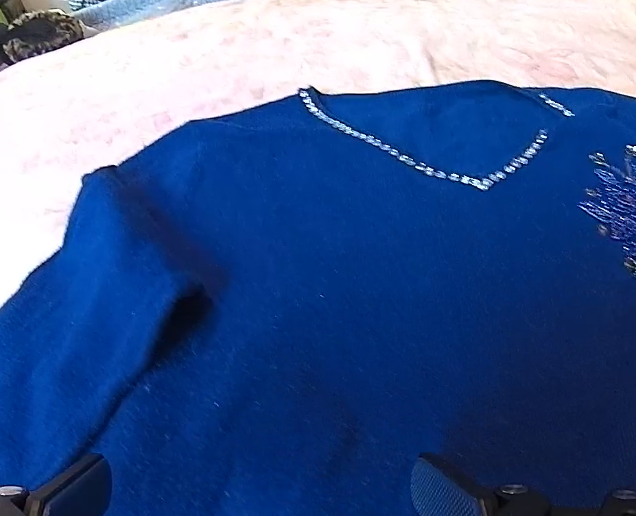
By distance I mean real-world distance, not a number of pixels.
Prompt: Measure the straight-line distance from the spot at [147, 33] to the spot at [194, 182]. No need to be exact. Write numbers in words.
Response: forty-five centimetres

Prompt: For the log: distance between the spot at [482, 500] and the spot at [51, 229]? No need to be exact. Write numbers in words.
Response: thirty-one centimetres

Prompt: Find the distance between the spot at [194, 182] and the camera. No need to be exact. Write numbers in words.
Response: thirty-one centimetres

